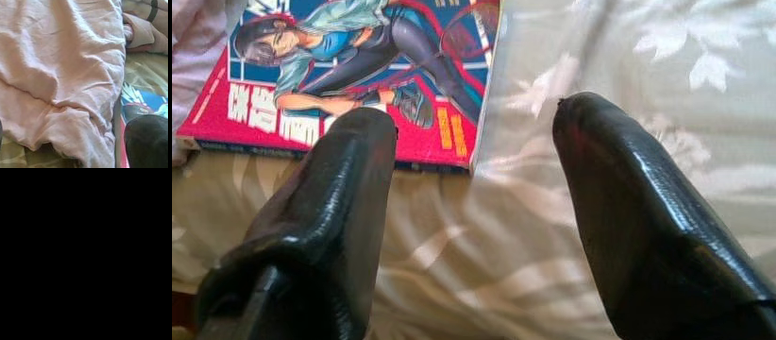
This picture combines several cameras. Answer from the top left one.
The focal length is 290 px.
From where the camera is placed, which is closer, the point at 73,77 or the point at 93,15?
the point at 73,77

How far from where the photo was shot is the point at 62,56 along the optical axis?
33.7 centimetres

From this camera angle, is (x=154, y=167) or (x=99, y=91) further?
(x=99, y=91)

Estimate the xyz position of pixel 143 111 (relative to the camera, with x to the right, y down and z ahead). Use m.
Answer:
(0.074, 0.036, 0.376)

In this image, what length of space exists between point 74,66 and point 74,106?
0.060 meters

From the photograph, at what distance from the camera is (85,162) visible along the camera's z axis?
0.253 metres

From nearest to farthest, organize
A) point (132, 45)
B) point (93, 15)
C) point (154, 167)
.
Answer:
1. point (154, 167)
2. point (93, 15)
3. point (132, 45)

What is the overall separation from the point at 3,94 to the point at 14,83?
1.9 centimetres

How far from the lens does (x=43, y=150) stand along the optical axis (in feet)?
0.919

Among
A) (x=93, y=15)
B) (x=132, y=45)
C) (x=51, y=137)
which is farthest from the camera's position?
(x=132, y=45)

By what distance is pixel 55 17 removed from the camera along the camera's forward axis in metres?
0.380

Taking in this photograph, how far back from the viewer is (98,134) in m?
0.279

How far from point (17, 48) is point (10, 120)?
93 millimetres

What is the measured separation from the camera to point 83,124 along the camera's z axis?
271 millimetres

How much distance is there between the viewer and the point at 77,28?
14.43 inches

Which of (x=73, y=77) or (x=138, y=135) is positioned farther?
(x=73, y=77)

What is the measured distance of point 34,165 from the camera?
0.900 ft

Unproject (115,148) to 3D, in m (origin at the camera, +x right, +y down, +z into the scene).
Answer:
(0.034, 0.072, 0.314)

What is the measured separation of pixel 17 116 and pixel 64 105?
0.049m

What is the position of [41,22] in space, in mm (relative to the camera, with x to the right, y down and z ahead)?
(-56, -79, 368)

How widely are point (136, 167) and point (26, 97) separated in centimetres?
21.8

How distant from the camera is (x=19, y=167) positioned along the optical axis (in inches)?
10.65

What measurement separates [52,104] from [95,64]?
7.4 centimetres
